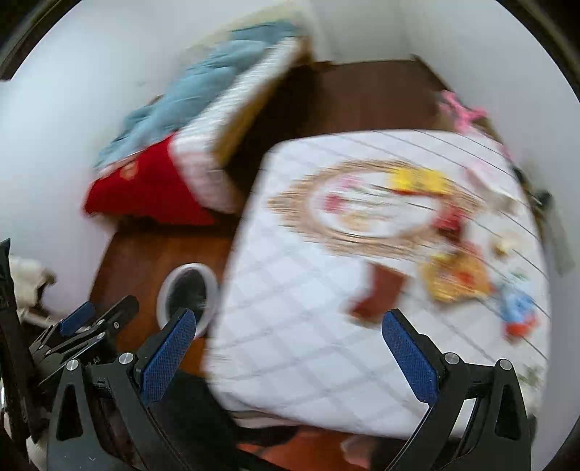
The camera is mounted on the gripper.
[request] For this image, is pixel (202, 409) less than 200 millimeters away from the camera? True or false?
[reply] False.
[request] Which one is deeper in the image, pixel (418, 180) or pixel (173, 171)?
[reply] pixel (173, 171)
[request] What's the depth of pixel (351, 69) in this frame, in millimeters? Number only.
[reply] 1640
